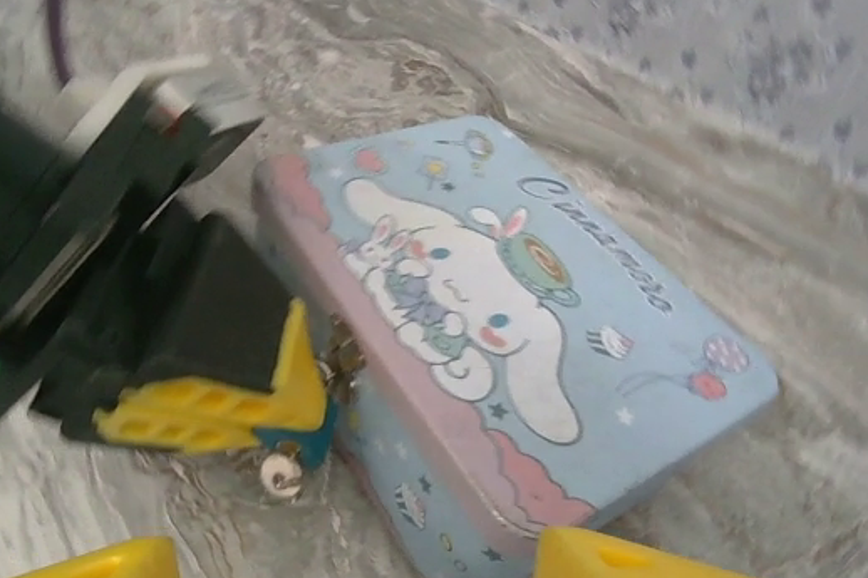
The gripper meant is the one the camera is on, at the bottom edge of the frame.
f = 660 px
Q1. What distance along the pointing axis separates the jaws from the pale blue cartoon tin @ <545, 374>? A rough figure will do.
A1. About 0.12 meters

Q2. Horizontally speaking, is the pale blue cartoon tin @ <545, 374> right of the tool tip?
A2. Yes

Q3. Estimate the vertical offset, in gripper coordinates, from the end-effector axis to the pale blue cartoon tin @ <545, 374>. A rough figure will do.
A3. Down by 0.04 meters

